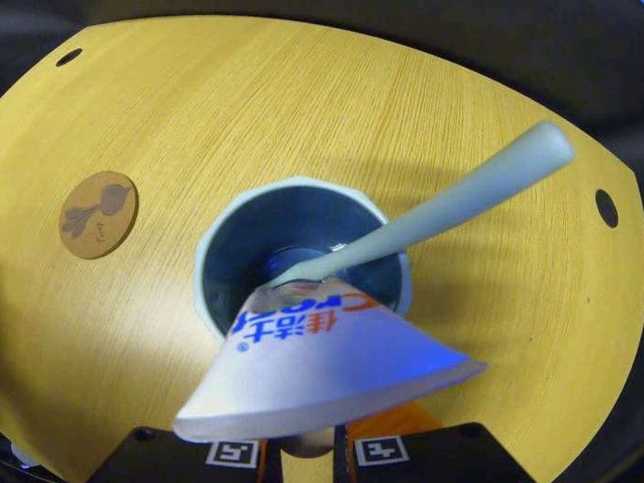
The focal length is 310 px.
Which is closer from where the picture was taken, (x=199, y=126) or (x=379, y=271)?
(x=379, y=271)

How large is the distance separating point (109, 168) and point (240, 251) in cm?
19.4

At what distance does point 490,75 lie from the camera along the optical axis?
310 millimetres

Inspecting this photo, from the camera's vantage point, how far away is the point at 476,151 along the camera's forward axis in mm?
248

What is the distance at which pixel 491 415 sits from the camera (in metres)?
0.172

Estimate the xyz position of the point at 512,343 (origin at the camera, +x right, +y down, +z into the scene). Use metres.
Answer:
(0.154, 0.094, 0.192)

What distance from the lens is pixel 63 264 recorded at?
18.6 centimetres

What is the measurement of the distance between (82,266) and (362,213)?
229 mm

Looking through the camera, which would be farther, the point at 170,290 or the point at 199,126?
the point at 199,126

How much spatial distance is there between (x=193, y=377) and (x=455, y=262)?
213 mm

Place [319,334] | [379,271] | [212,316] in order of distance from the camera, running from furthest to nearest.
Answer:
[379,271], [212,316], [319,334]

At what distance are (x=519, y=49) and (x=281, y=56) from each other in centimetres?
31.3

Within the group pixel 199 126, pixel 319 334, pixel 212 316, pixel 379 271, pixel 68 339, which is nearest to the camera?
pixel 319 334

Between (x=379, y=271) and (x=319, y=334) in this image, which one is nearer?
(x=319, y=334)

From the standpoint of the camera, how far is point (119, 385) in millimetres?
163

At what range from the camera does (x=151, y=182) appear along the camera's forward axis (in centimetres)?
21.5

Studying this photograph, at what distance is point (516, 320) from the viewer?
19.7cm

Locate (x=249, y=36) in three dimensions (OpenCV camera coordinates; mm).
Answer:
(-89, -295, 286)

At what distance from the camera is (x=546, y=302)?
0.204m

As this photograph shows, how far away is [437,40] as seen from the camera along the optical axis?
0.942 ft

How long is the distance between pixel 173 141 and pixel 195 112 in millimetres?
42

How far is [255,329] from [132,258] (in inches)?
6.66

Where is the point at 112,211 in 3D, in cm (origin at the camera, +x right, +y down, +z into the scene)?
(-17.3, -2.7, 20.2)
